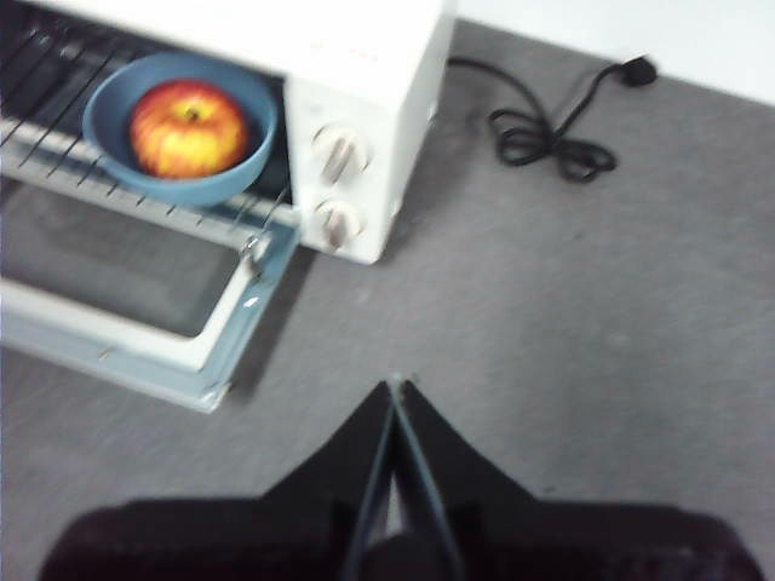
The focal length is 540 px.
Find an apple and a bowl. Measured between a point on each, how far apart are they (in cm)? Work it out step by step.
Apple: pixel (188, 127), depth ~ 35.7 cm
Bowl: pixel (236, 164), depth ~ 37.7 cm
Difference in the image plane ~ 3.2 cm
Depth difference = 37.7 - 35.7 = 2.0 cm
Total distance = sqrt(difference in the image plane**2 + depth difference**2) = sqrt(3.2**2 + 2.0**2) = 3.8 cm
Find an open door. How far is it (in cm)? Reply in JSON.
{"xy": [147, 340], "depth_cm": 39.5}
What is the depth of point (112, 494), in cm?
37.5
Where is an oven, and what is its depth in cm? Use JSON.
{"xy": [365, 62], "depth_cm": 31.4}
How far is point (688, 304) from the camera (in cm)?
51.2
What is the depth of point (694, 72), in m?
0.662
